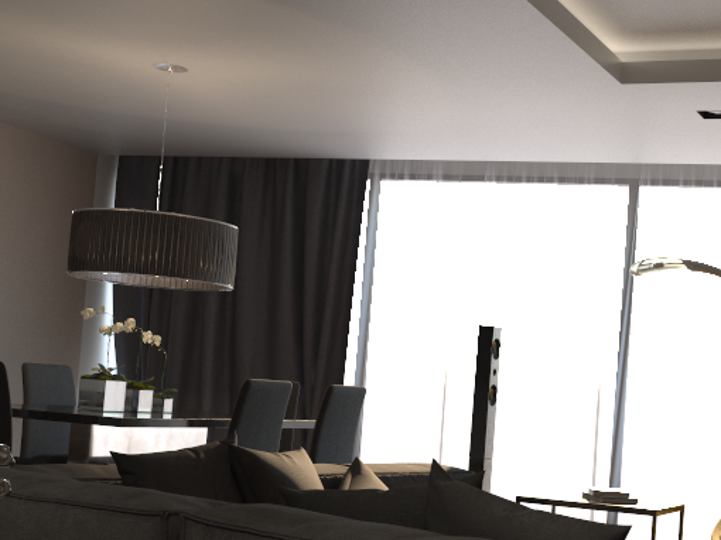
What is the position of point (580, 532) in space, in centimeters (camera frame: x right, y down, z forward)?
(43, 52, 243)

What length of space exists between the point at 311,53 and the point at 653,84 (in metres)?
1.62

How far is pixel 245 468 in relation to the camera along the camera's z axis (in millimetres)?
3784

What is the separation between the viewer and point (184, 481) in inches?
143

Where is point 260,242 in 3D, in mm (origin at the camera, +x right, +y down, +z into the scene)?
(-697, -193, 9135)

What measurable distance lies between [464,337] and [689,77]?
3309 mm

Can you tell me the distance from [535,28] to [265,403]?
2.01 m

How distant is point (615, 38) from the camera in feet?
19.1

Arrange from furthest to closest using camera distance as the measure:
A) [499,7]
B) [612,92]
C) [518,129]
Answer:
[518,129], [612,92], [499,7]

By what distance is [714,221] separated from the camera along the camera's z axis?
802 cm

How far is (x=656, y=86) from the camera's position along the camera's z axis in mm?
5889

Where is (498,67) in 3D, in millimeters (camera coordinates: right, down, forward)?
(649, -950, 5849)

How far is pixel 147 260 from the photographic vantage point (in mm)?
6066

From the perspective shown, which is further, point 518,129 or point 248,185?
point 248,185

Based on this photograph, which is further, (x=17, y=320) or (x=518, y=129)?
(x=17, y=320)

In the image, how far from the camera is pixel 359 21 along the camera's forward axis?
5376 mm

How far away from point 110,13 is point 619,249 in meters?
3.90

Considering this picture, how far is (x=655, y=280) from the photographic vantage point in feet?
26.7

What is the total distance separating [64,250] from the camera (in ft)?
29.9

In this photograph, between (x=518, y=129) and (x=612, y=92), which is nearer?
(x=612, y=92)

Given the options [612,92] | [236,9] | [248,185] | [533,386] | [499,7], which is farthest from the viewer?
[248,185]

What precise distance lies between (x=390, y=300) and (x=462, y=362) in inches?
26.6

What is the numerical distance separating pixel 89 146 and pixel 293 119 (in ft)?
7.15
